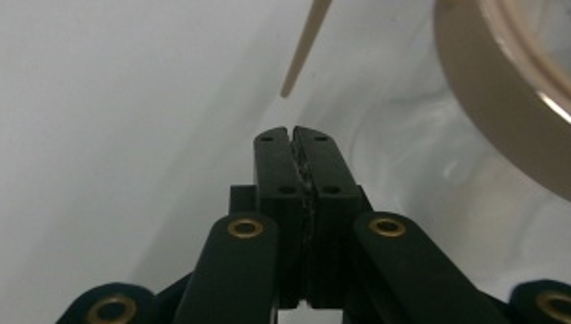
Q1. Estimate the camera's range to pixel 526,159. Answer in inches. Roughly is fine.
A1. 3

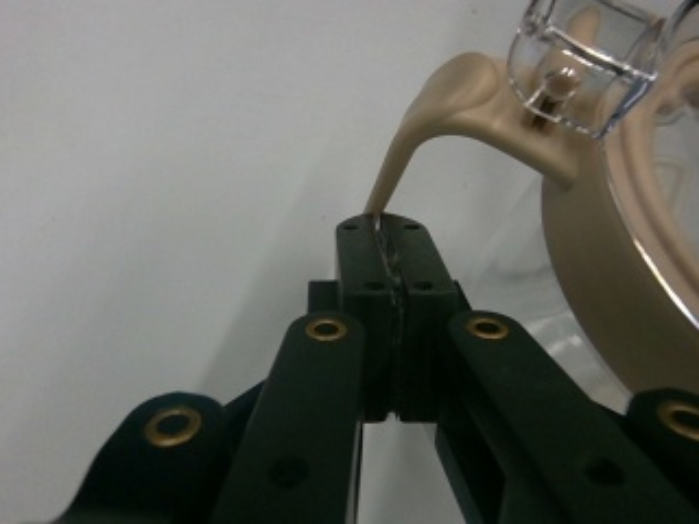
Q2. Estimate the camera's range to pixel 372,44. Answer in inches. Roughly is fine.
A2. 9

